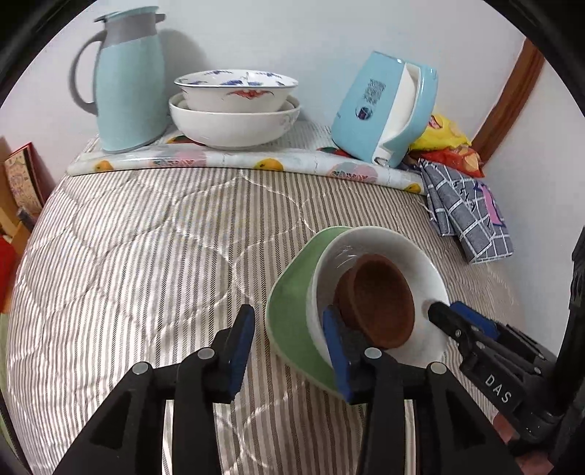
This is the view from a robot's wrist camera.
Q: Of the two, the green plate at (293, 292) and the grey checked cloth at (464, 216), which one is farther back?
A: grey checked cloth
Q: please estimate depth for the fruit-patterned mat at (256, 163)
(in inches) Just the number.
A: 10.8
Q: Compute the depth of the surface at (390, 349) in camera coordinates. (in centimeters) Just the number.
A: 14.7
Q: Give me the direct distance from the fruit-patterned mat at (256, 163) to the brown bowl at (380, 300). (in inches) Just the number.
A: 8.7
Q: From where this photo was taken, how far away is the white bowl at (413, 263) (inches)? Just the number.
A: 6.7
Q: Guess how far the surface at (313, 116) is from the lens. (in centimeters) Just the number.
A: 40.9
